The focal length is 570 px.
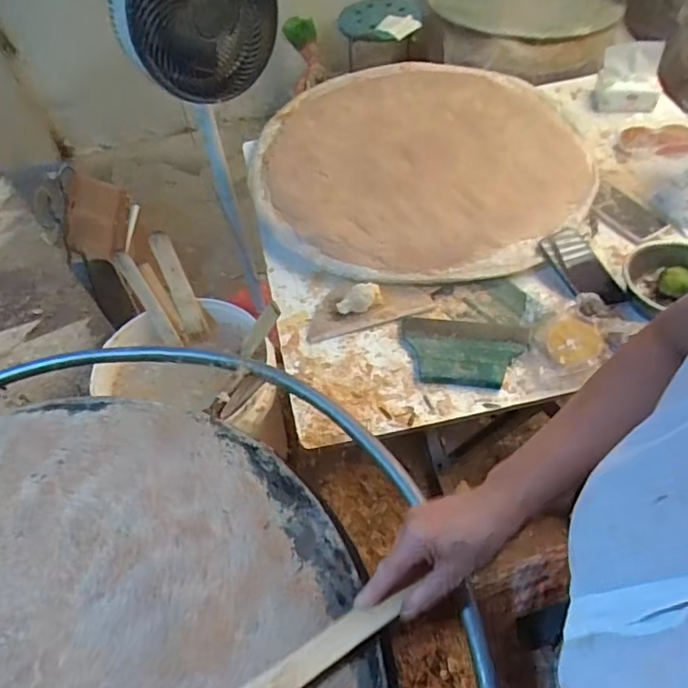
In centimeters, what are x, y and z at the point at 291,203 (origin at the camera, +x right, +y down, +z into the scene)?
(-10.0, -26.7, 108.6)

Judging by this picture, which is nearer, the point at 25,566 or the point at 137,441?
the point at 25,566

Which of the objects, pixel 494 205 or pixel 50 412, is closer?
pixel 50 412

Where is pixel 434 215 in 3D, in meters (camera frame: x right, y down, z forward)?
(0.168, -0.237, 1.051)

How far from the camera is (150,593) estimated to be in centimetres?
51.9

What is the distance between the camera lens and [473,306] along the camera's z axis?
0.955 metres

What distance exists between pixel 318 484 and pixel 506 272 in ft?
2.020

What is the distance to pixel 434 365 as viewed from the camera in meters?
0.876

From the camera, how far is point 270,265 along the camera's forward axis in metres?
1.046

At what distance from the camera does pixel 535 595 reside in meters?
0.667

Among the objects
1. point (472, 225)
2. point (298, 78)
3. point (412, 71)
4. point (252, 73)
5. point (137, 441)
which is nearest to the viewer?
point (137, 441)

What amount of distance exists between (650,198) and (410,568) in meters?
0.886

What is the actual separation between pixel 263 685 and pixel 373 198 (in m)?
0.825

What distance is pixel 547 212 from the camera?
1033 mm

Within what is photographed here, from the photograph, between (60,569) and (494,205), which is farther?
(494,205)

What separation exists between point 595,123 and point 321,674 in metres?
1.196

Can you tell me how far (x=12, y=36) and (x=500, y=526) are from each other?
2534 millimetres

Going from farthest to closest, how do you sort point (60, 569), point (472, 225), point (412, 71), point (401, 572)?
point (412, 71), point (472, 225), point (60, 569), point (401, 572)

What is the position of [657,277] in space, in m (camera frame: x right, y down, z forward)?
(0.518, -0.109, 0.939)

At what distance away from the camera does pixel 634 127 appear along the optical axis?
1.162m

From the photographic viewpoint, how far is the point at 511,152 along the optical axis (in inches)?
43.93

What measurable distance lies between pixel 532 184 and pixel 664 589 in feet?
3.011

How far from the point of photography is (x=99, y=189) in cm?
145.6
